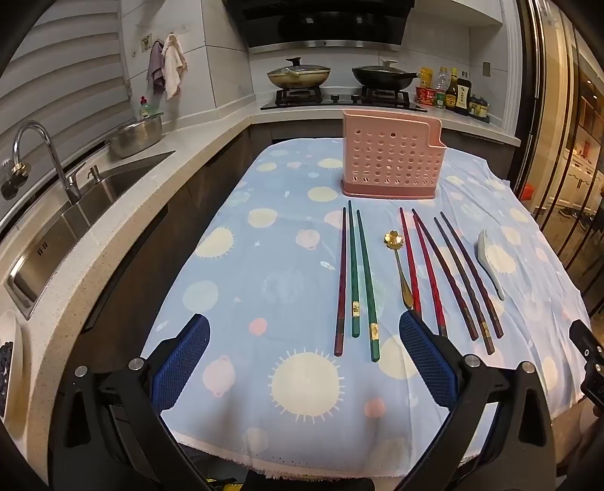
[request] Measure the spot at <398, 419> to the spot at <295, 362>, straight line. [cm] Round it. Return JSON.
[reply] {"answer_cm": 11}
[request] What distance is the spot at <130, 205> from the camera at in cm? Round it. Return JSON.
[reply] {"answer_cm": 33}
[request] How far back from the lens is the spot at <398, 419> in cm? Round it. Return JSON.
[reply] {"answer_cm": 14}
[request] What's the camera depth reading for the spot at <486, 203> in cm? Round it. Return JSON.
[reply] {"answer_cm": 37}
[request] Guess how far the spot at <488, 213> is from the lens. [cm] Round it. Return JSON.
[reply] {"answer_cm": 34}
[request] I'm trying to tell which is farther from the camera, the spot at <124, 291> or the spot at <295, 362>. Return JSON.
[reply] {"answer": "spot at <124, 291>"}
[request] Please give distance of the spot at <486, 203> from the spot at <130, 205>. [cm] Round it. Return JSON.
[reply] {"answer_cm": 70}
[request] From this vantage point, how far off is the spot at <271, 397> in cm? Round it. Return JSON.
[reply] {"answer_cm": 17}
